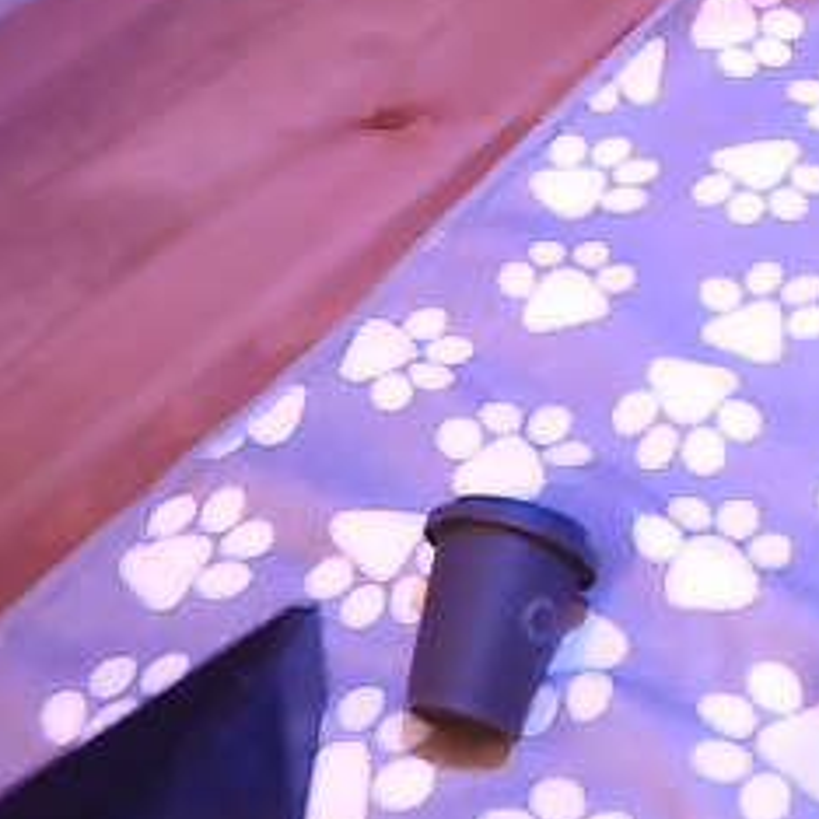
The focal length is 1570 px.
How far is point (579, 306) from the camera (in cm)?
38.3
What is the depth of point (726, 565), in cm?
32.6
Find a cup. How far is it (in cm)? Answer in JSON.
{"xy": [509, 572], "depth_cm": 30.1}
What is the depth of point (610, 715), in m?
0.307
